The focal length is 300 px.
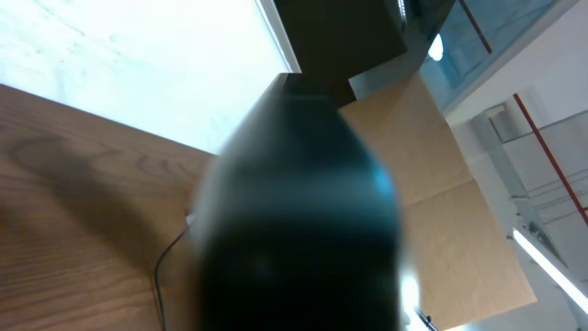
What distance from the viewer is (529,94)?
2866 mm

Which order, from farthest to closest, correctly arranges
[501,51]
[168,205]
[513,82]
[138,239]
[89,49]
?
[513,82] > [501,51] > [168,205] > [138,239] > [89,49]

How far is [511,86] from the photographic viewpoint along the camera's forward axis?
217.8 centimetres

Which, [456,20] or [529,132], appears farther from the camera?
[456,20]

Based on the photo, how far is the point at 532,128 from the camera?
2847 millimetres

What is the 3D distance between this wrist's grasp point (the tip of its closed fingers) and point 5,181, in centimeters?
43.3

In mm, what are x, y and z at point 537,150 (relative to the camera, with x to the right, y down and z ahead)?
(2357, -156, 2899)

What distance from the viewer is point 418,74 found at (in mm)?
1058

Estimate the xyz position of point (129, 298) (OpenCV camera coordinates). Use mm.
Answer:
(-259, 203, 455)

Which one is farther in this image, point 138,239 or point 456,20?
point 456,20

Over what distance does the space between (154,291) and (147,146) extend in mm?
320

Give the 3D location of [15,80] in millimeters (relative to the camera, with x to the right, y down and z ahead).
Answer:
(-386, -117, 405)

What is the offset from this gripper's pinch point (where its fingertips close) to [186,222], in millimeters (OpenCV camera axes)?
(-260, 100, 606)

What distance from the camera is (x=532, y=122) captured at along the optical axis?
2831 mm

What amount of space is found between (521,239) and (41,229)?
12.335 feet

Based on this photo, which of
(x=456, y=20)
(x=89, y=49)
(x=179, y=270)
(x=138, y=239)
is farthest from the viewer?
(x=456, y=20)

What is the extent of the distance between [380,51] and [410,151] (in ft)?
1.261

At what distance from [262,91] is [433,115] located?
0.621m

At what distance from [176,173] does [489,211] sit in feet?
3.165

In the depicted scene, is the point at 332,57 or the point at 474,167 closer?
the point at 332,57

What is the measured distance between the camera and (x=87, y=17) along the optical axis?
1.190ft

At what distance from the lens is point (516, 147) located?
2.988m

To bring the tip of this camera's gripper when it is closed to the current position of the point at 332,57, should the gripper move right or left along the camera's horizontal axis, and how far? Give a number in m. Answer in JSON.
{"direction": "right", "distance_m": 0.121}

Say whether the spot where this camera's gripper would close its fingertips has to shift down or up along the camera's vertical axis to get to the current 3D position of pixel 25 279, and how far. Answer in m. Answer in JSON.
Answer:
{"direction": "down", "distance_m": 0.093}

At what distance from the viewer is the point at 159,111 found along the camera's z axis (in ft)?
2.105

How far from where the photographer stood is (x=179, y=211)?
69.6cm

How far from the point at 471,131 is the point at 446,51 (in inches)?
39.22
